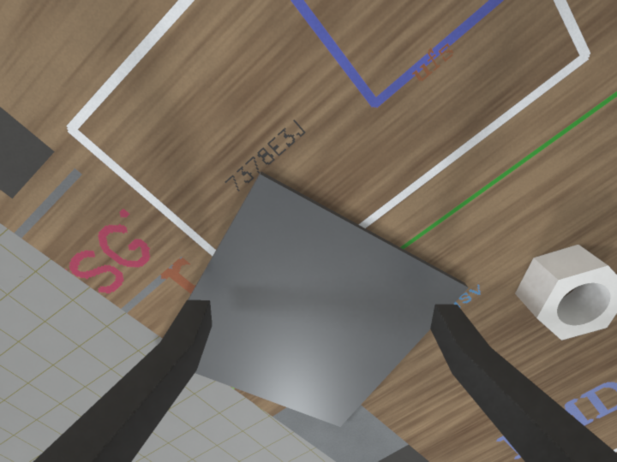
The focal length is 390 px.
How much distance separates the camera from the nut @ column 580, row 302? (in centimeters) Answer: 16.6 cm
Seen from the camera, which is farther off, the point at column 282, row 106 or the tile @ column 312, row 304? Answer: the tile @ column 312, row 304
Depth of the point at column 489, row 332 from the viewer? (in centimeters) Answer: 18.1 cm
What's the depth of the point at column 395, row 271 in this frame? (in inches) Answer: 6.2 in
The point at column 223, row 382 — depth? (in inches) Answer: 7.2 in
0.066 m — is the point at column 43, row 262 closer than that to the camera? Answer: no
